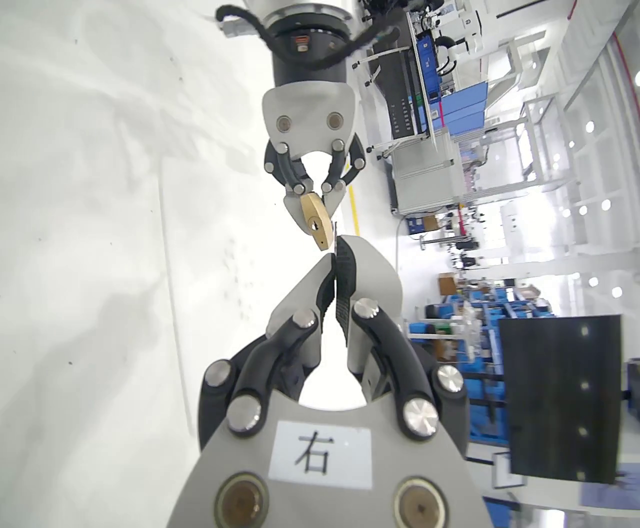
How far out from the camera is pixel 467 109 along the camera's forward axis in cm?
344.8

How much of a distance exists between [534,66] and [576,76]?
30.30 inches

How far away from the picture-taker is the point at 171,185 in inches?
10.03

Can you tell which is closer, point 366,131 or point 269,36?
point 269,36

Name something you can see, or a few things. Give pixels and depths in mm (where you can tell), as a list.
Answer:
- small brass padlock [315,220]: 184 mm
- key [334,231]

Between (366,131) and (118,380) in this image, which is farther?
(366,131)

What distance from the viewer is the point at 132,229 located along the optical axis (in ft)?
0.722

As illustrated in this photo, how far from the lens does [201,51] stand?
0.982ft

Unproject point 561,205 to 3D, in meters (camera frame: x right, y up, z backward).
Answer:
(4.317, 0.860, -4.293)

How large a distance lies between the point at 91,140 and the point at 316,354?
274mm

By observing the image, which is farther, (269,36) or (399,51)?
(399,51)

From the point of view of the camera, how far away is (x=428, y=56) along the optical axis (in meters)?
2.451

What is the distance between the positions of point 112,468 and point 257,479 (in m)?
0.254

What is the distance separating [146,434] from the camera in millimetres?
205

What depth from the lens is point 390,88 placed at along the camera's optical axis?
9.036 feet

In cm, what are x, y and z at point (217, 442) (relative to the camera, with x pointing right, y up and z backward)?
(-2.6, -4.5, -5.4)

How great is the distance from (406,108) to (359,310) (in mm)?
3187

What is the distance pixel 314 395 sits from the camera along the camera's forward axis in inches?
15.86
